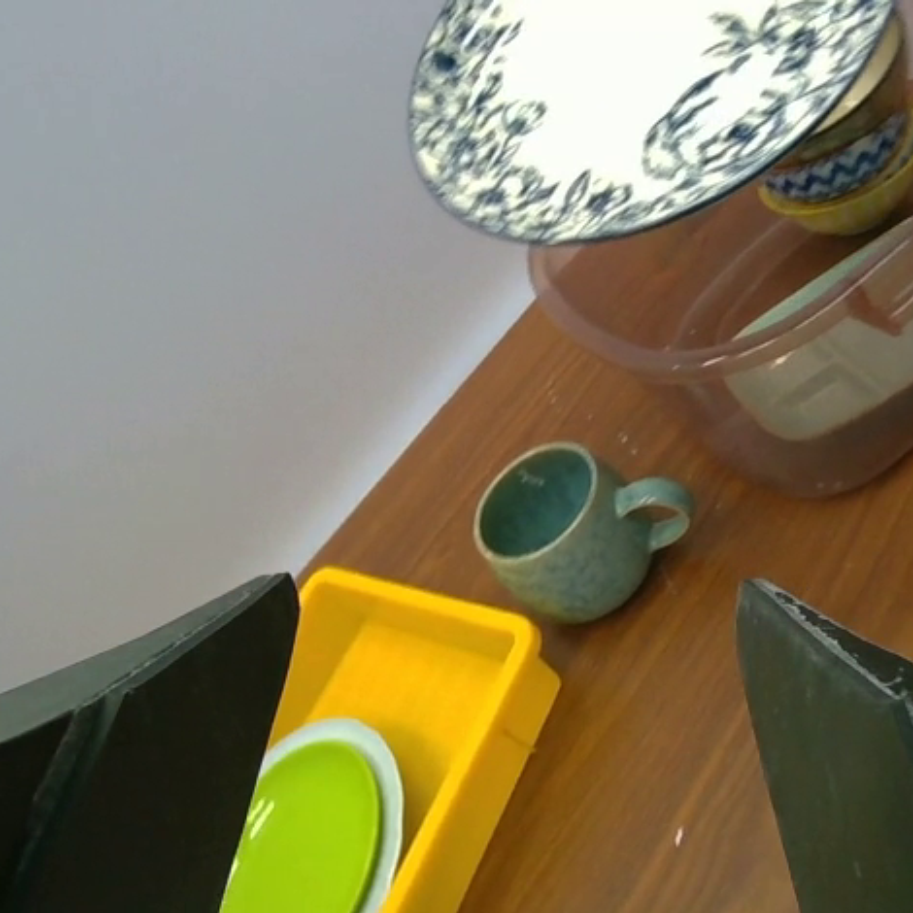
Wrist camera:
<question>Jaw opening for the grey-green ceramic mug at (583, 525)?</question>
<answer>Approx. 11.6 centimetres.</answer>
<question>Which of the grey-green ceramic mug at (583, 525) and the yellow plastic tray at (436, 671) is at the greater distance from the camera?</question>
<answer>The yellow plastic tray.</answer>
